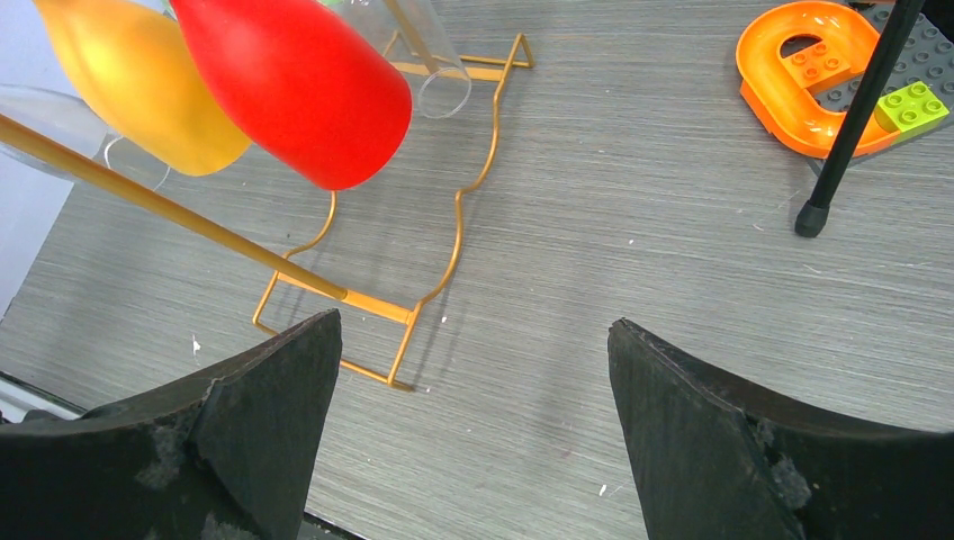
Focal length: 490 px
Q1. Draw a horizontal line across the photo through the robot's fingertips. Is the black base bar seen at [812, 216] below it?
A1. no

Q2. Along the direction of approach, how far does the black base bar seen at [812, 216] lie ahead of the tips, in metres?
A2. 0.173

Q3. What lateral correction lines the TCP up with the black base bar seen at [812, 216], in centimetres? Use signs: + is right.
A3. +24.5

